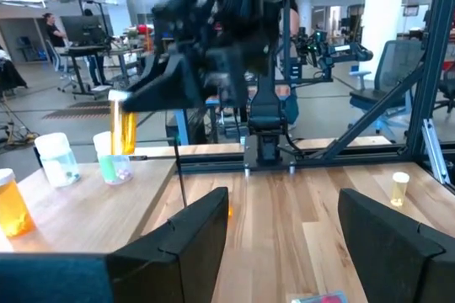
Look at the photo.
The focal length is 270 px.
> Distance the end effector must still advance to draw level with the amber-orange medicine bottle @ [122, 119]? [meters] Leave out the unit.
0.166
> Am I, at my fingertips, closer than 0.12 metres to the cap @ [8, 178]?
No
> Should you shift left or right to be lined up with the amber-orange medicine bottle @ [122, 119]?
left
